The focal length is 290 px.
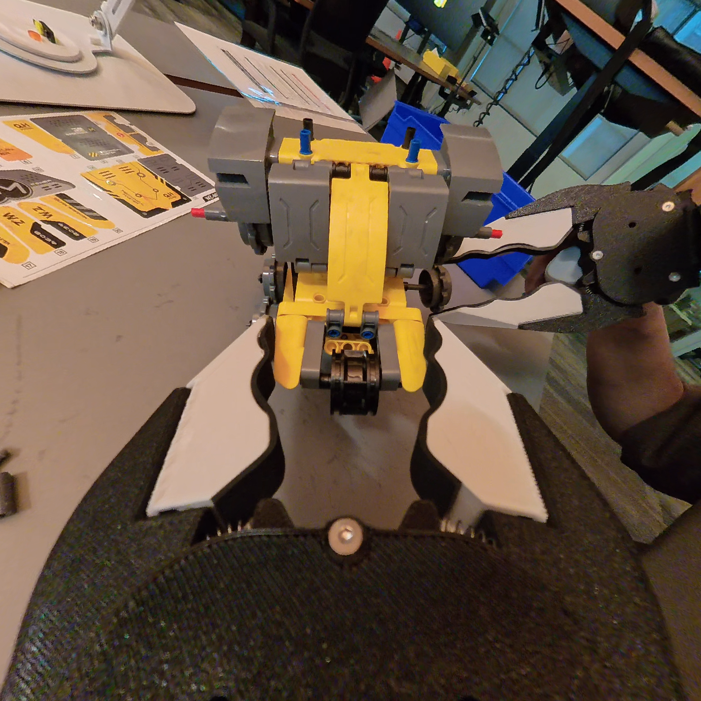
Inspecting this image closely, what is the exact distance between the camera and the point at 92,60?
287 millimetres

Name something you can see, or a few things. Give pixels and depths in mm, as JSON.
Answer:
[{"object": "bench", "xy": [114, 341], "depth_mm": 166}, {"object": "white printed paper sheet", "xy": [273, 79], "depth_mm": 528}, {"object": "yellow-and-grey brick vehicle", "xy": [351, 242], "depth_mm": 117}]

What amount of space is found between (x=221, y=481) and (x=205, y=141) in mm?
384

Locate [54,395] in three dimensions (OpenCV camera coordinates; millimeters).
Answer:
(-142, 21, 140)

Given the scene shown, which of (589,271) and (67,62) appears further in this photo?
(67,62)

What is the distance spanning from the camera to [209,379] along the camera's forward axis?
3.70 inches

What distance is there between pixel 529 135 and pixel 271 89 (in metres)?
5.73

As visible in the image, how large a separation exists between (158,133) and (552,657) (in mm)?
415

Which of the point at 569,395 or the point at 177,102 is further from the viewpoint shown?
the point at 569,395

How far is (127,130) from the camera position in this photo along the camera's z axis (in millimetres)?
268

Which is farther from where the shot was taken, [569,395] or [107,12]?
[569,395]

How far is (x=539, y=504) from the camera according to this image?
6.1 centimetres

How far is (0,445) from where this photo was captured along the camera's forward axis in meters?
0.12

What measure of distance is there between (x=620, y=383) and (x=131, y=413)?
425mm

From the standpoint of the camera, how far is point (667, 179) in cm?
330.3

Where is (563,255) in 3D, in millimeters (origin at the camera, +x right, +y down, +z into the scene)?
(160, -71, 221)

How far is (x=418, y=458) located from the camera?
7.5 cm

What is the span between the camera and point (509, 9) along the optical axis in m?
4.03
